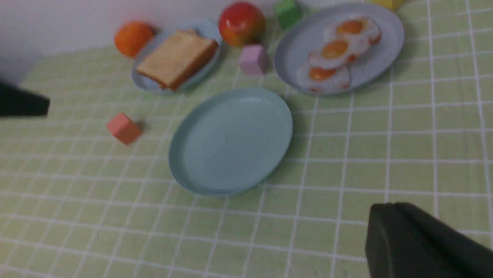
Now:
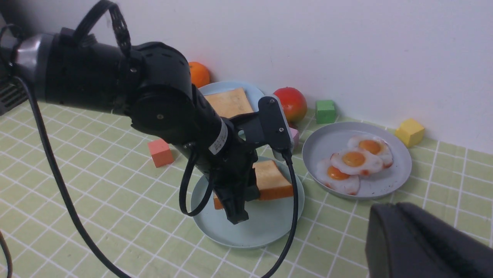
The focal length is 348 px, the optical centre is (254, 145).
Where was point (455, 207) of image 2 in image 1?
[471, 52]
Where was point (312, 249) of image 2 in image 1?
[316, 164]
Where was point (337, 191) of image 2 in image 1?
[327, 92]
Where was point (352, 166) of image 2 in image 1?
[336, 58]
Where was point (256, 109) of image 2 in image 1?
[214, 41]
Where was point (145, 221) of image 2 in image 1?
[132, 202]
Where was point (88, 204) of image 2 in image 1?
[70, 208]
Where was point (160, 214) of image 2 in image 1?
[145, 190]
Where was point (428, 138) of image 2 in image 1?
out of view
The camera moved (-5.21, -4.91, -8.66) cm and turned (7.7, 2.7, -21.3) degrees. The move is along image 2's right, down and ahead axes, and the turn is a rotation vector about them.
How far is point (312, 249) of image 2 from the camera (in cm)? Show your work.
Same point in image 1: (316, 164)
Lens distortion: small
With the camera's turn undone = (316, 164) rotated by (-7.7, -2.7, 21.3) degrees = (281, 229)
Shift in x = 281 - 312 = -31 px
Pixels from centre = 281 - 254 = 27 px
Depth = (focal length * move right - pixels from centre * move ahead) / shift = (348 * (-5.21) - 27 * (-8.66)) / (-31) = (-1813.08 - (-233.82)) / (-31) = -1579.26 / (-31) = 50.9 cm
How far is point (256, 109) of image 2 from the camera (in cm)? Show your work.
Same point in image 1: (214, 41)
Lens distortion: small
With the camera's turn undone = (214, 41) rotated by (-7.7, -2.7, 21.3) degrees = (230, 79)
Shift in y = 79 - 109 = -30 px
Pixels from centre = 79 - 145 = -66 px
Depth = (focal length * move down - pixels from centre * move ahead) / shift = (348 * (-4.91) - (-66) * (-8.66)) / (-30) = (-1708.68 - 571.56) / (-30) = -2280.24 / (-30) = 76.0 cm
